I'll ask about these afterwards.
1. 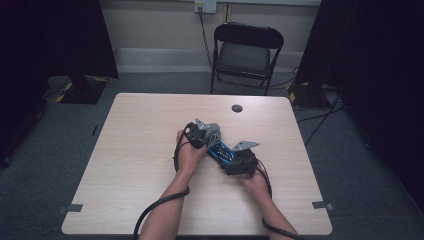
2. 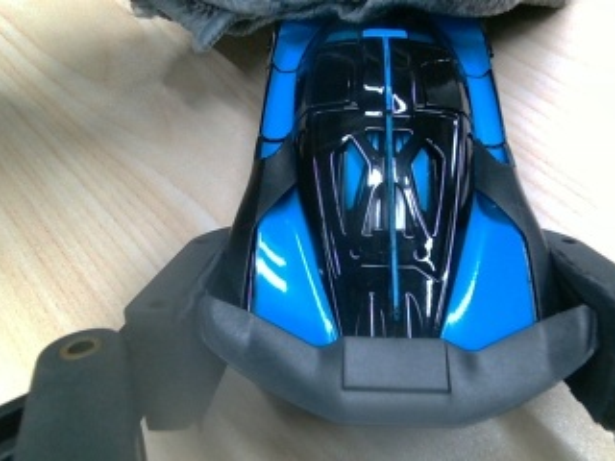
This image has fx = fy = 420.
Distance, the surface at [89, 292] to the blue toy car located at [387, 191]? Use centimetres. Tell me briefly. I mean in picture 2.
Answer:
roughly 8.3 centimeters
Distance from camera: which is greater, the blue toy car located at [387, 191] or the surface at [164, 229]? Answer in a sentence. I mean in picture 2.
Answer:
I think the surface at [164, 229].
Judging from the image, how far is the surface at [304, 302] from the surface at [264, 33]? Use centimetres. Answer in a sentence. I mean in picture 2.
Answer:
That's roughly 13.0 centimeters.
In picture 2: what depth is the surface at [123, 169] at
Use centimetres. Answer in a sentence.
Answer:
It's about 13.3 centimeters away.
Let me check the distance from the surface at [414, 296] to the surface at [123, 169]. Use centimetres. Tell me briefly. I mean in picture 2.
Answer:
Roughly 10.3 centimeters.
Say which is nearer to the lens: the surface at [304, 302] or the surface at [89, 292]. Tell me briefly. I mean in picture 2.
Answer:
The surface at [304, 302], by the look of it.
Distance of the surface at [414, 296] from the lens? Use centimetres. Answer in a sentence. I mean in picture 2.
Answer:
That's 6.7 centimeters.
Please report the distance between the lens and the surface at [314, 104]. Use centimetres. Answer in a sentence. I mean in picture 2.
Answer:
The camera is 8.5 centimeters from the surface at [314, 104].
